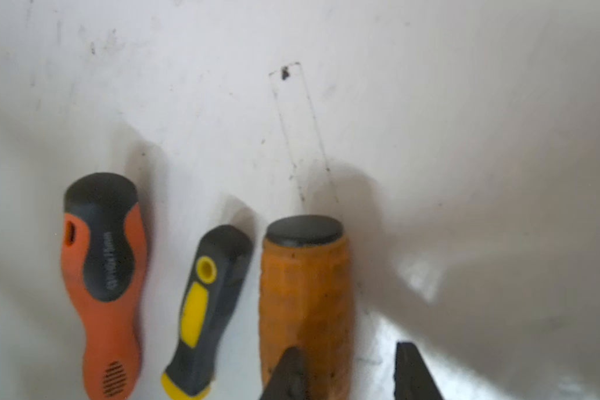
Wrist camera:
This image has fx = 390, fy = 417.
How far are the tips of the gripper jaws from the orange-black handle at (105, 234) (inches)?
About 3.7in.
